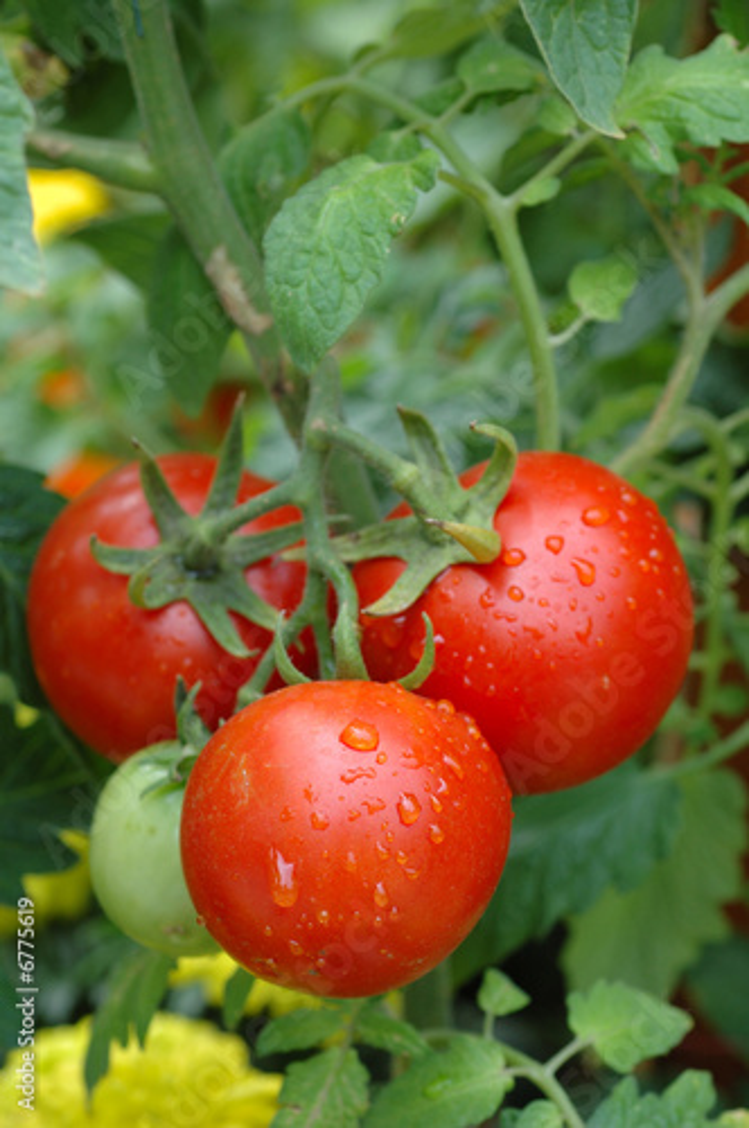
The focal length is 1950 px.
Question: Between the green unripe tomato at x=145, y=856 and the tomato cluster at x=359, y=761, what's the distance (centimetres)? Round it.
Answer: 6 cm

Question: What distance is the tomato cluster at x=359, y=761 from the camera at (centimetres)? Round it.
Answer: 35 cm

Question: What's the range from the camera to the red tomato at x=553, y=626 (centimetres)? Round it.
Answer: 37 cm

